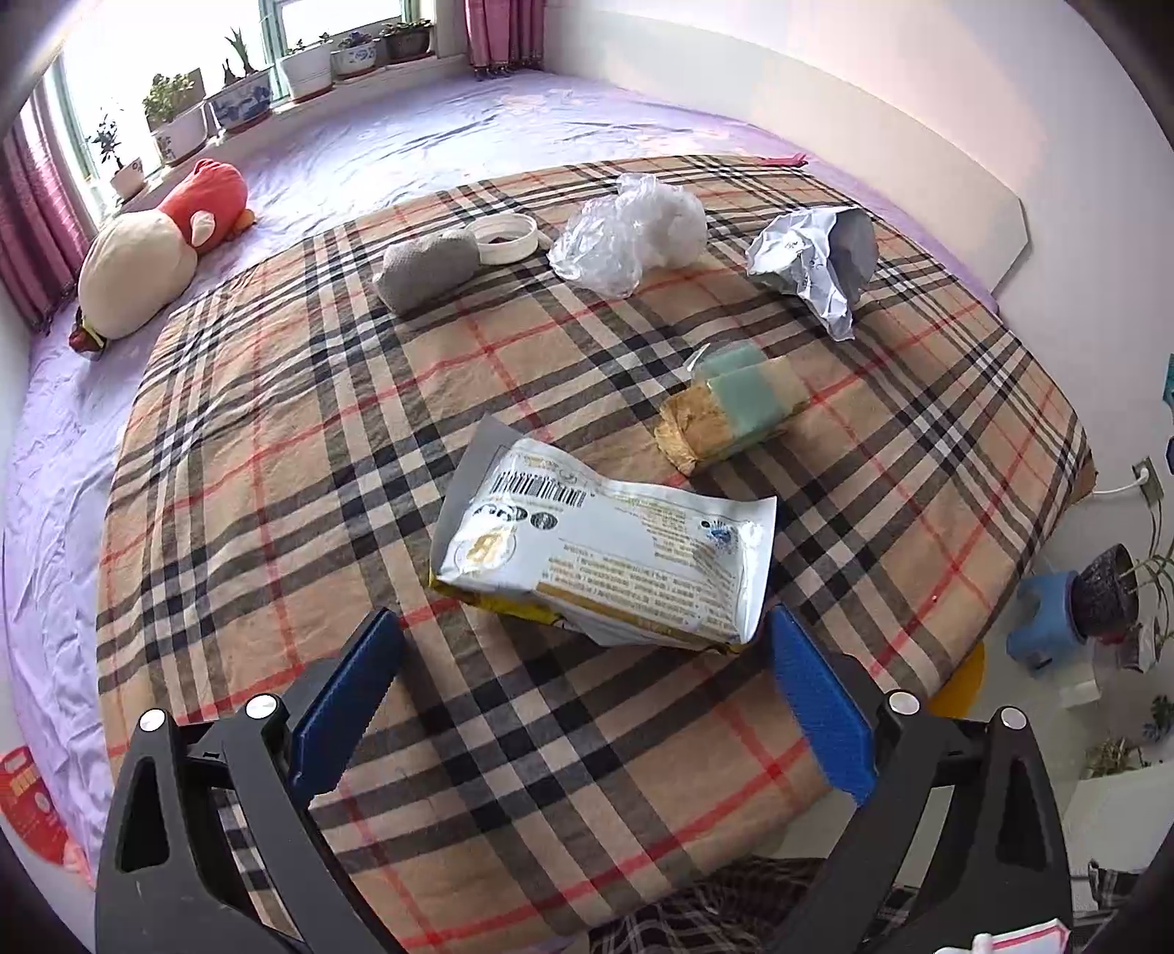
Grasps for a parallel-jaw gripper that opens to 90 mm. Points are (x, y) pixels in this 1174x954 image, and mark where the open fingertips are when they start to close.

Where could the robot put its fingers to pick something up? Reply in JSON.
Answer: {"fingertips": [[366, 302], [495, 263]]}

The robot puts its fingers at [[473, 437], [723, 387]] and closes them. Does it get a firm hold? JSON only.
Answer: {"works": false, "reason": "finger_hits_object"}

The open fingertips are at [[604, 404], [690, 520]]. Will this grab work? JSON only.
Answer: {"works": false, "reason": "slips"}

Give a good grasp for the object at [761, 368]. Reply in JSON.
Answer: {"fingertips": [[687, 374], [771, 478]]}

